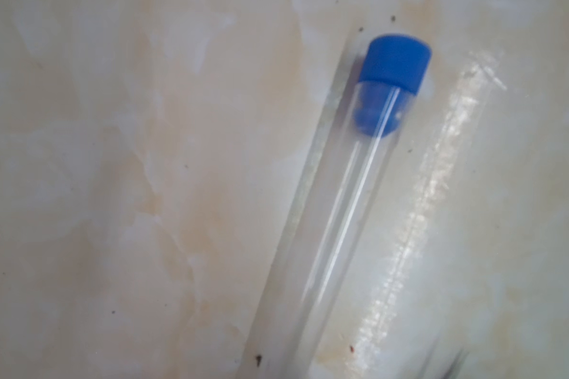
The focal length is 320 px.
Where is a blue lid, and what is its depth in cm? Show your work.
Location: (398, 55)
Endpoints: (366, 54), (426, 69)
Apparent size = √((426 - 366)² + (69 - 54)²) = 62 px
Physical size ≈ 1.5 cm
Depth = focal length · physical size / apparent size = 320 · 1.5 / 62 = 7.7 cm
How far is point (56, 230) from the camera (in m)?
0.104
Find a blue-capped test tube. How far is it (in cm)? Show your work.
Location: (315, 250)
Endpoints: (272, 266), (338, 291)
Apparent size = √((338 - 272)² + (291 - 266)²) = 71 px
Physical size ≈ 2.2 cm
Depth = focal length · physical size / apparent size = 320 · 2.2 / 71 = 9.9 cm
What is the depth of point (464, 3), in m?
0.088
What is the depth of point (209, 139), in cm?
9.7
